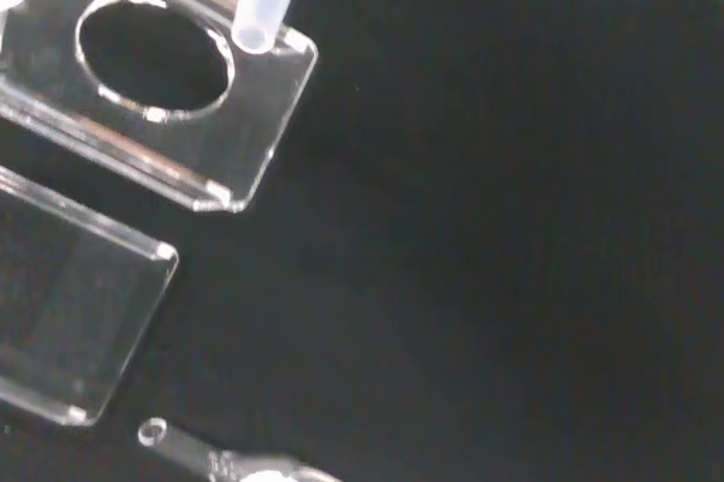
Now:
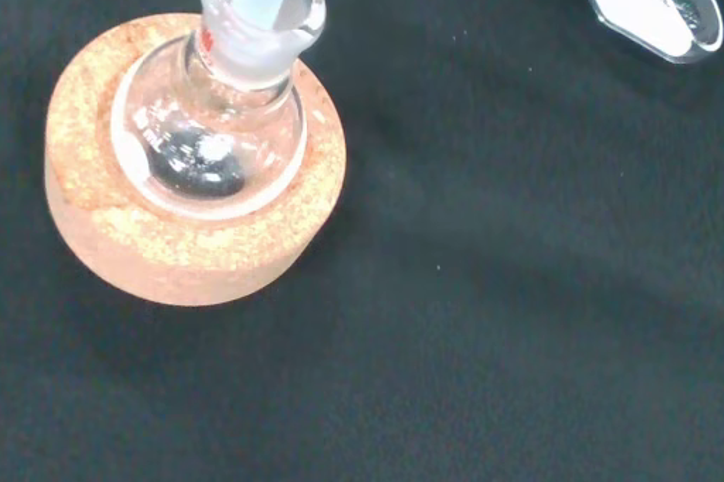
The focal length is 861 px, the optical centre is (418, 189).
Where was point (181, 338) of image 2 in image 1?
out of view
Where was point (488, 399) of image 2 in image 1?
out of view
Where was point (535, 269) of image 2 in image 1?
out of view
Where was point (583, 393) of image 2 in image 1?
out of view
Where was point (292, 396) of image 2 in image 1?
out of view
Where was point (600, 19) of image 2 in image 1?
out of view
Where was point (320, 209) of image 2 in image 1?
out of view
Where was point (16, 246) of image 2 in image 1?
out of view
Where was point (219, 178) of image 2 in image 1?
out of view
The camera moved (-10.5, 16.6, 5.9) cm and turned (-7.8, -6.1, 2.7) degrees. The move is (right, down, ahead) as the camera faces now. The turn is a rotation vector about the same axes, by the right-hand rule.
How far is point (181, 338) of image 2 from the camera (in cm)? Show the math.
Match in image 1: out of view, so can't triangulate
Depth by eye ~ 23.9 cm
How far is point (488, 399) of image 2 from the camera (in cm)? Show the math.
Match in image 1: out of view, so can't triangulate
Depth by eye ~ 26.7 cm
